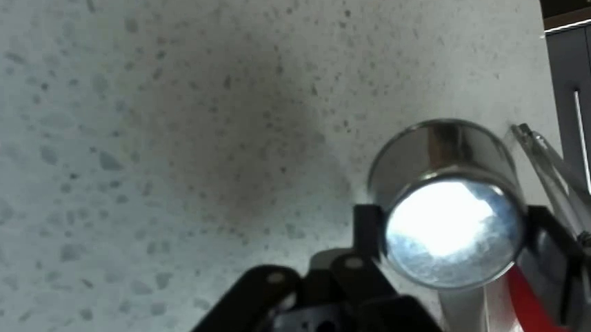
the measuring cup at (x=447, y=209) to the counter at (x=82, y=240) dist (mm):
96
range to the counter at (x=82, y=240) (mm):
115
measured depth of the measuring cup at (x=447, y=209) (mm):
147
